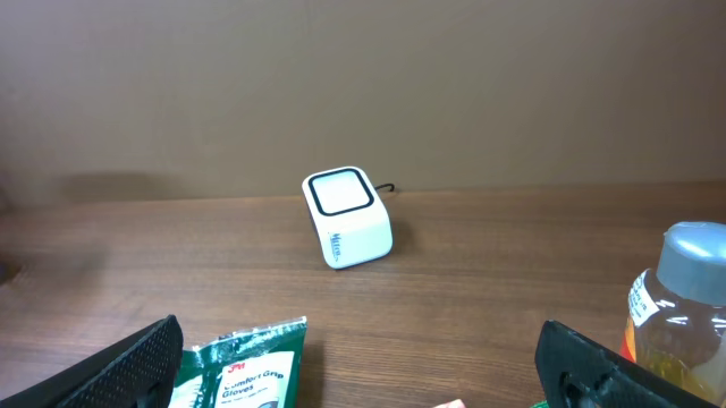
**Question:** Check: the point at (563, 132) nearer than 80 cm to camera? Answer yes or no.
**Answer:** Yes

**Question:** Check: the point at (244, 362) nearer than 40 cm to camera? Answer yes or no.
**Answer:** Yes

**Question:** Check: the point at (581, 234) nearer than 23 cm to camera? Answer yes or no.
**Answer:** No

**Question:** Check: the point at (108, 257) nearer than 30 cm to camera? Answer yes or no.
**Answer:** No

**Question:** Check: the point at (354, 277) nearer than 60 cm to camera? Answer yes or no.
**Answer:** Yes

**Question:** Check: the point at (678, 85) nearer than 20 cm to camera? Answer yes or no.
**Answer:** No

